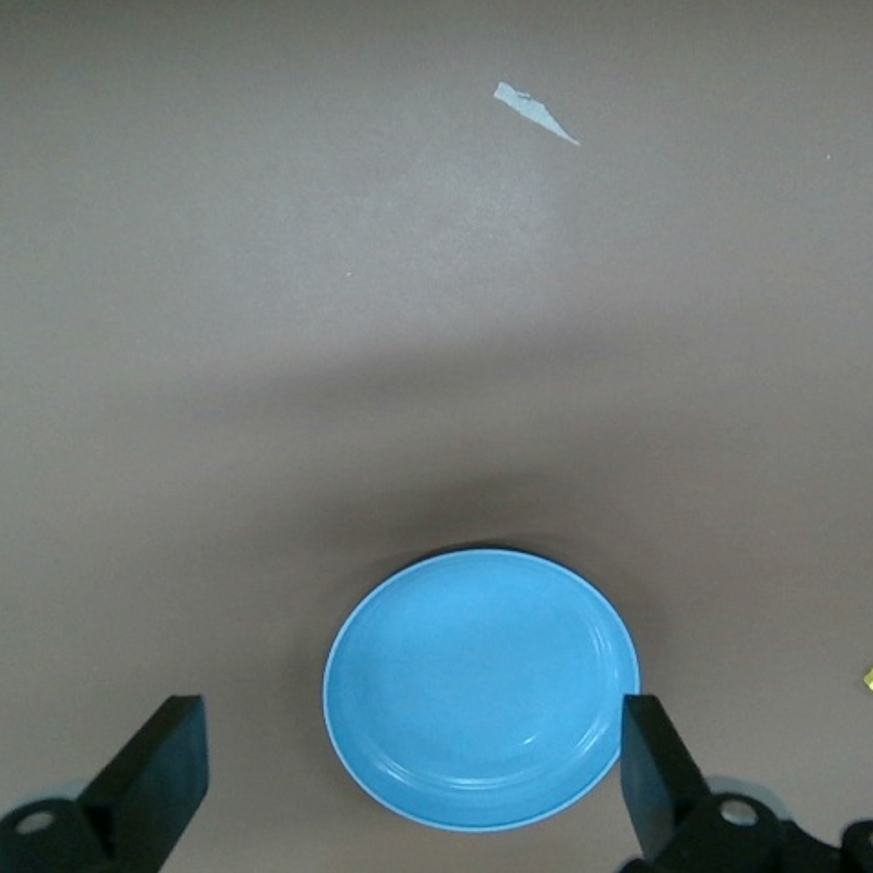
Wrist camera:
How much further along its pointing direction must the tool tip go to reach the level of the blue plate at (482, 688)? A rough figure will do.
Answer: About 28 cm.
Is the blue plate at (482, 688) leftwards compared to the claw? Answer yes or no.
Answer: No.
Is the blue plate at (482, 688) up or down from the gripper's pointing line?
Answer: Down.
